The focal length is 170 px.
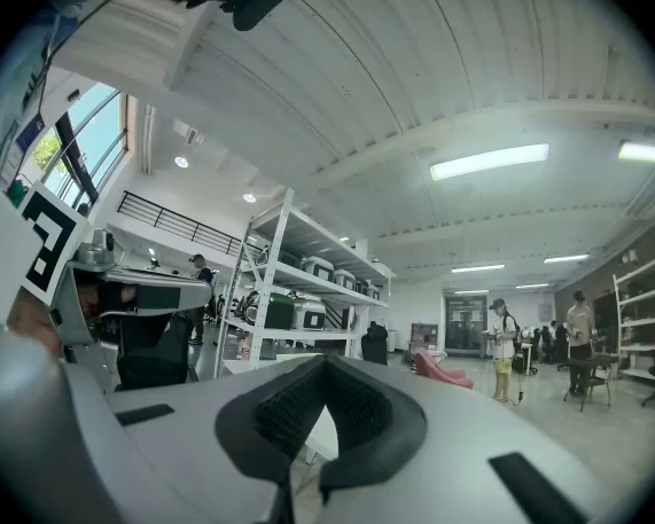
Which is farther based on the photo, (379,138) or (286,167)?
(286,167)

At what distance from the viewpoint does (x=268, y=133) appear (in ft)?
5.266

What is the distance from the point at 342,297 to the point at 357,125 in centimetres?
188.2

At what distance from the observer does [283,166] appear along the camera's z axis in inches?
80.21

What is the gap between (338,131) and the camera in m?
1.536

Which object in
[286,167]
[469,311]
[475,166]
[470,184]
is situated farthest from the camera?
[469,311]

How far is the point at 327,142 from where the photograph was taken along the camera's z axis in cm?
168.4

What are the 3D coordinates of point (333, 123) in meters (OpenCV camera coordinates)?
(0.052, -1.370, 1.461)

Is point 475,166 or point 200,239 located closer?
point 475,166

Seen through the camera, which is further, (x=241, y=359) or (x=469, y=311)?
(x=469, y=311)

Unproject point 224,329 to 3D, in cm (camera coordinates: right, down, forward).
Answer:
(-83.9, 54.0, 122.4)

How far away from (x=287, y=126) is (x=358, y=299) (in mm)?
2042

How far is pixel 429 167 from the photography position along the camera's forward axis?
1.369m

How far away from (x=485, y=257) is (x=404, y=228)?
2497 millimetres

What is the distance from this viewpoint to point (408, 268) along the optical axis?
4.744 meters

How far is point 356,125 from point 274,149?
963 millimetres

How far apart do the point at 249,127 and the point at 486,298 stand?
7337 mm

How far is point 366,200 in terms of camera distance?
2.484m

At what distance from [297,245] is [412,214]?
1.962m

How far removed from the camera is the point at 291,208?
3.924 ft

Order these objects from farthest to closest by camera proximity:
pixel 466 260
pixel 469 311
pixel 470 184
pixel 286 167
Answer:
pixel 469 311 > pixel 466 260 > pixel 286 167 > pixel 470 184

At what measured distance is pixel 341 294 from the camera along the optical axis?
5.850ft

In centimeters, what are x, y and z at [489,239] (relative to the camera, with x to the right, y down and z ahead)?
(318.7, -49.4, 266.5)
